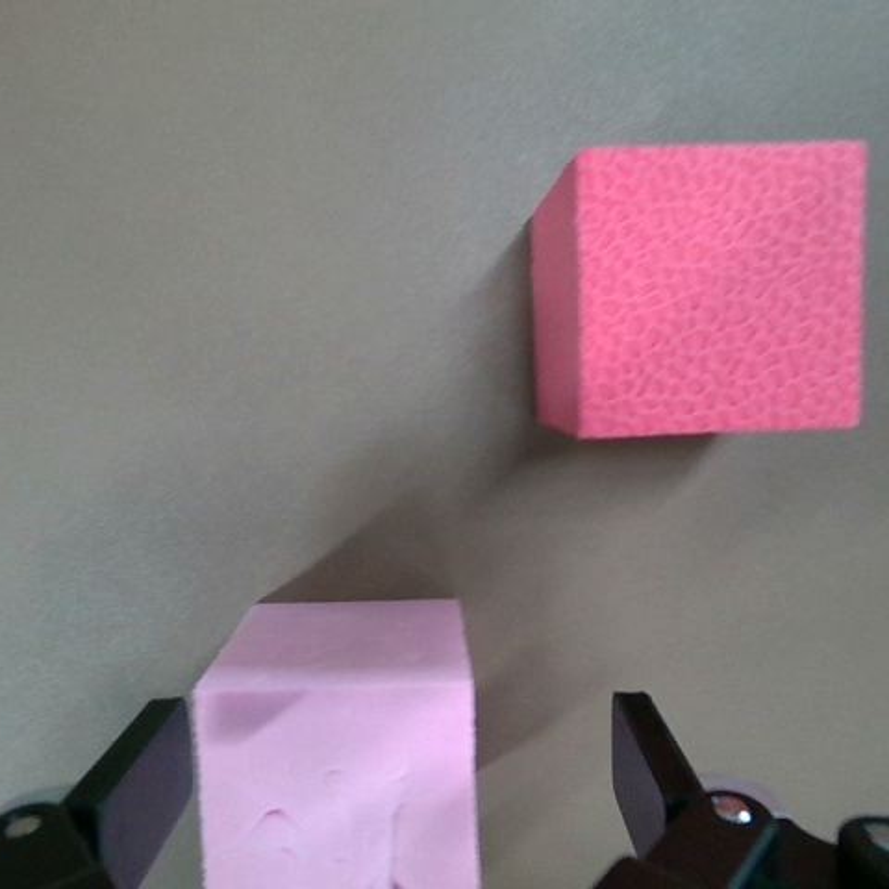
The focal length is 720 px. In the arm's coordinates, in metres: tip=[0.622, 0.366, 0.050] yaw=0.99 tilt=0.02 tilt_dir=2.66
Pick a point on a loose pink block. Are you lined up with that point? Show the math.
Loose pink block: pixel (341, 751)
Spot straight below the gripper: (401, 708)
Error right in the image ≈ -0.014 m
Error up in the image ≈ -0.008 m
Image right, in the arm's axes = (cos(yaw), sin(yaw)) = (cos(0.99), sin(0.99)) = (0.549, 0.836)
Image up, in the arm's axes = (-sin(yaw), cos(yaw)) = (-0.836, 0.549)
Move = error right · image right + error up · image up = -0.014 · (0.549, 0.836) + (-0.008) · (-0.836, 0.549) = (-0.001, -0.016) m
New position = tip + move = (0.622, 0.366) + (-0.001, -0.016) = (0.621, 0.350) m
Length of the move = √((-0.001)² + (-0.016)²) = 0.016 m
Lined up (within 0.02 m)? 0.016 < 0.02, so yes
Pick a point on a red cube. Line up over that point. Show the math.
Red cube: pixel (706, 286)
Spot straight below the gripper: (401, 708)
Error right in the image ≈ 0.064 m
Error up in the image ≈ 0.094 m
Image right, in the arm's axes = (cos(yaw), sin(yaw)) = (cos(0.99), sin(0.99)) = (0.549, 0.836)
Image up, in the arm's axes = (-sin(yaw), cos(yaw)) = (-0.836, 0.549)
Move = error right · image right + error up · image up = 0.064 · (0.549, 0.836) + 0.094 · (-0.836, 0.549) = (-0.043, 0.105) m
New position = tip + move = (0.622, 0.366) + (-0.043, 0.105) = (0.579, 0.471) m
Length of the move = √((-0.043)² + 0.105²) = 0.113 m
Already lined up (within 0.02 m)? 0.113 ≥ 0.02, so no
